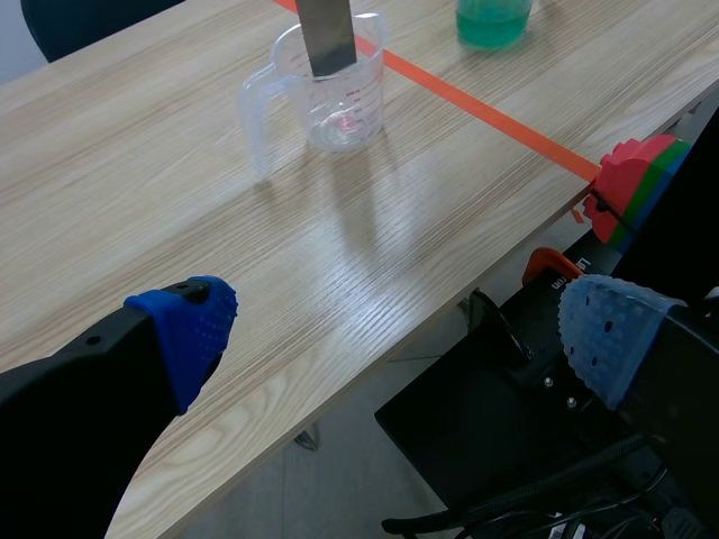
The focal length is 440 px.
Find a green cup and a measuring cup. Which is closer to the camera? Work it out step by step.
Green cup: at (488, 23), depth ≈ 44.5 cm
Measuring cup: at (338, 107), depth ≈ 35.5 cm
Comparison: 35.5 < 44.5
Closer to the camera: measuring cup
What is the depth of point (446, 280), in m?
0.318
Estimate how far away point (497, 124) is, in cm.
40.1
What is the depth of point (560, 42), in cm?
45.7
